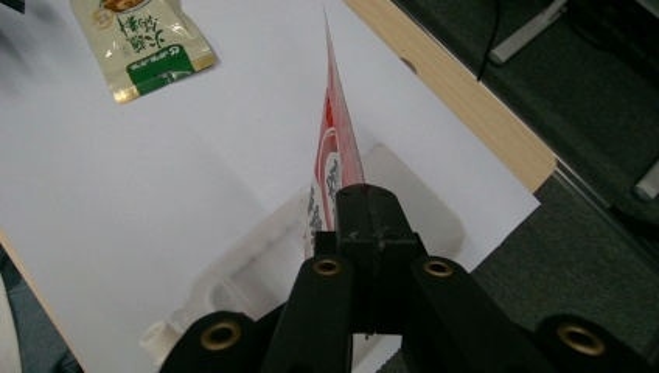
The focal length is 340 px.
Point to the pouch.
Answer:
(334, 148)

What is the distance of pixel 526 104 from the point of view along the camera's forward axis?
1351 mm

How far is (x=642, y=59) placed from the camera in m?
1.479

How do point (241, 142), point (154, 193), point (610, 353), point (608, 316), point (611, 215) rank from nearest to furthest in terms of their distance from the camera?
point (610, 353), point (154, 193), point (241, 142), point (608, 316), point (611, 215)

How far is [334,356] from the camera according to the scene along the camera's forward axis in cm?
4.9

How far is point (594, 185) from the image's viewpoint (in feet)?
4.145

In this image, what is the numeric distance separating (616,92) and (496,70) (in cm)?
52.6

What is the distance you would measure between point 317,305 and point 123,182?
0.391 metres

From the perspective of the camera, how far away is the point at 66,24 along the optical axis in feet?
1.429

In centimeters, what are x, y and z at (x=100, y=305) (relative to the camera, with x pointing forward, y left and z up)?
(33.5, 22.9, -11.9)

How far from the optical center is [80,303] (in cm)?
33.4

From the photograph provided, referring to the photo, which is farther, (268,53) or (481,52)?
(481,52)

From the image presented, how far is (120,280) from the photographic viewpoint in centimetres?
34.4

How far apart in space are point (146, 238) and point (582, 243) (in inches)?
54.01

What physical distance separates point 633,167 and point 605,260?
1.383 ft

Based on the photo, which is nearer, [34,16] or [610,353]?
[610,353]

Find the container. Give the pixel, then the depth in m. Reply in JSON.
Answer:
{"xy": [257, 272], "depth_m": 0.358}

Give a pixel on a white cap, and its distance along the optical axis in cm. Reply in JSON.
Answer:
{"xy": [159, 338], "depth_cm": 18.5}

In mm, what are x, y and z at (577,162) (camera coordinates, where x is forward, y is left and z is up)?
(1289, -953, 92)

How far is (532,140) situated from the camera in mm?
486
